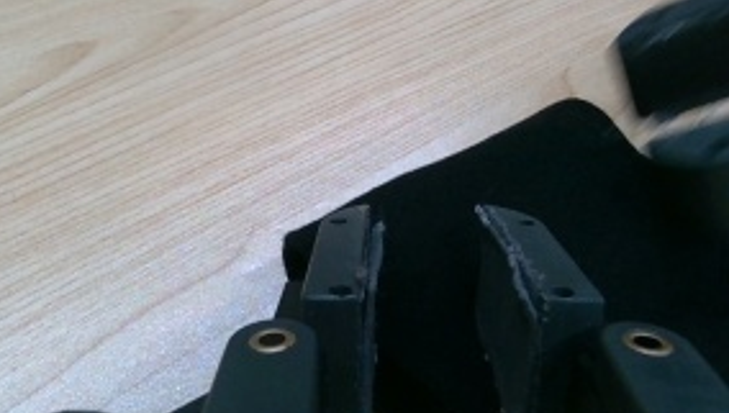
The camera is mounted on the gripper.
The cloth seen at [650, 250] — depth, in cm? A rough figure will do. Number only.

13

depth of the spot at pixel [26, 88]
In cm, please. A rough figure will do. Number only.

17

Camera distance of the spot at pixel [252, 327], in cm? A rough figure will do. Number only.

7

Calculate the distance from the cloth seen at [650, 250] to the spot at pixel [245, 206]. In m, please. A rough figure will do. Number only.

0.10

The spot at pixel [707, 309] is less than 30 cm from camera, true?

Yes.

